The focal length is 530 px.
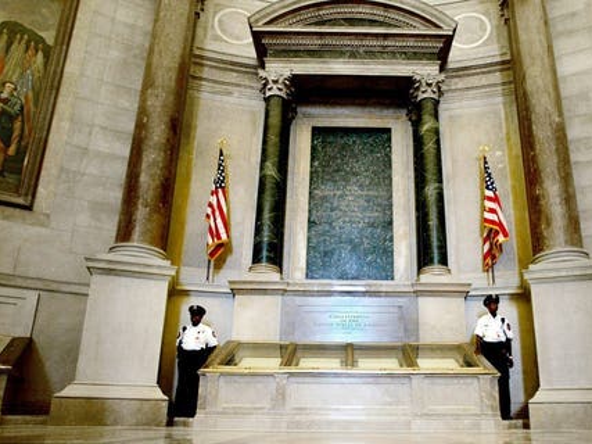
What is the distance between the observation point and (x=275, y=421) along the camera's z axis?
5820 millimetres

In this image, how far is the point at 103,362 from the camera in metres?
6.76

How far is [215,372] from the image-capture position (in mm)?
6142

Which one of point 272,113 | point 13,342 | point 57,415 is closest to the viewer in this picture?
point 57,415

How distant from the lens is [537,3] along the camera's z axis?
349 inches

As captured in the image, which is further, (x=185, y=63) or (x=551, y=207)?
(x=185, y=63)

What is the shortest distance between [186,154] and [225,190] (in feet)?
3.70

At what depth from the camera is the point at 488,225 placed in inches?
337

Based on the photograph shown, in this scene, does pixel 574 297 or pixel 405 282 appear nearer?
pixel 574 297

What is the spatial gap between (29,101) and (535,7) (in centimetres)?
868

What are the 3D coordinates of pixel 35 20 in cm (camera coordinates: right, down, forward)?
(-439, -342, 954)

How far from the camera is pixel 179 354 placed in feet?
23.6

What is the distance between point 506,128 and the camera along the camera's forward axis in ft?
31.9

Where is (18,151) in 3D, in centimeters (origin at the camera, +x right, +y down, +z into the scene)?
(-437, -111, 896)

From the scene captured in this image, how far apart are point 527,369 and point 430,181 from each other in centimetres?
353

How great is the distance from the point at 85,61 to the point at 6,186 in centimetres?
263

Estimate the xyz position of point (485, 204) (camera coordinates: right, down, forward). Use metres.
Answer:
(3.22, -0.29, 8.71)

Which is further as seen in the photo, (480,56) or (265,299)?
(480,56)

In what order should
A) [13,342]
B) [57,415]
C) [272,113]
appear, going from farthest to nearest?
[272,113] > [13,342] > [57,415]

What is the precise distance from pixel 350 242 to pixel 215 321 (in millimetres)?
2750

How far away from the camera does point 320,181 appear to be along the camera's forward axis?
10.2 m

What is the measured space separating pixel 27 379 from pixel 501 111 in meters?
9.13

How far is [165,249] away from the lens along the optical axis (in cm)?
803
